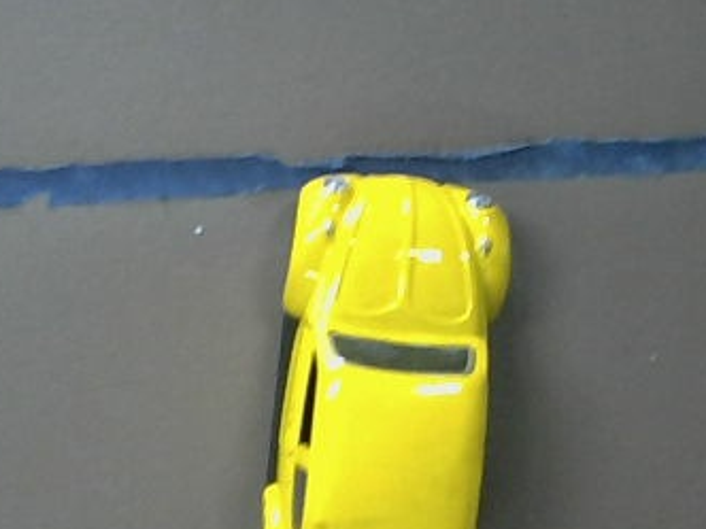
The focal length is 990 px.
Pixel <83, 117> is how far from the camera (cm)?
22.4
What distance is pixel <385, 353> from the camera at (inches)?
7.9
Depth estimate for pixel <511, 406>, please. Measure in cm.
23.5
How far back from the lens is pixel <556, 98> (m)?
0.237
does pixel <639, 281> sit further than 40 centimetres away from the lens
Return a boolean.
false
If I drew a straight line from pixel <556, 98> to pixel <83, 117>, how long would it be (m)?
0.110
